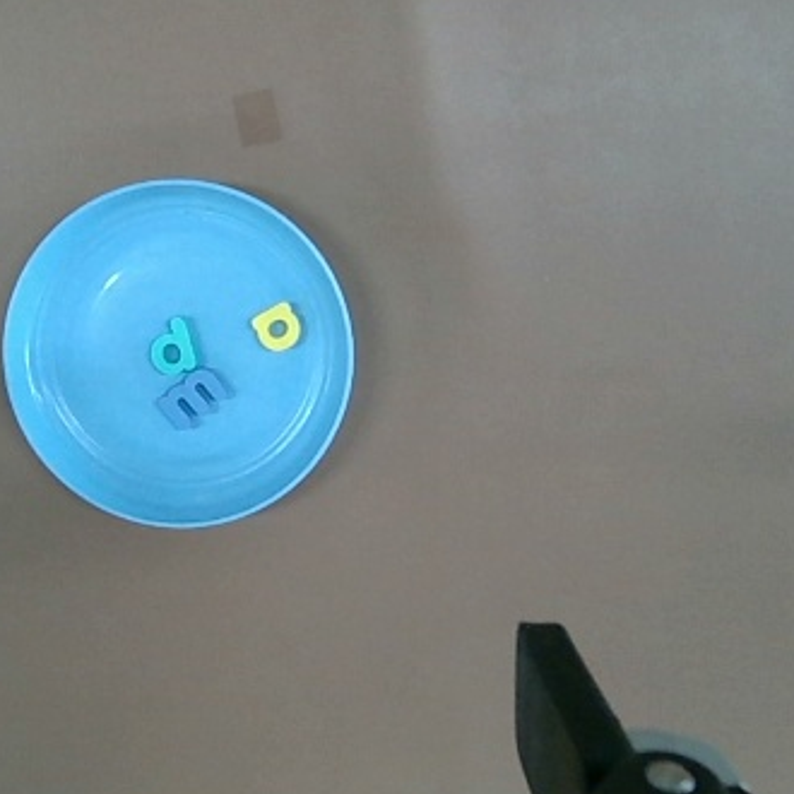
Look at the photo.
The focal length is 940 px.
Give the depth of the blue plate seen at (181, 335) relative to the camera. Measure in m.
It's about 0.539 m away.
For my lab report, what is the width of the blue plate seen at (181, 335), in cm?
Around 19.8 cm across.
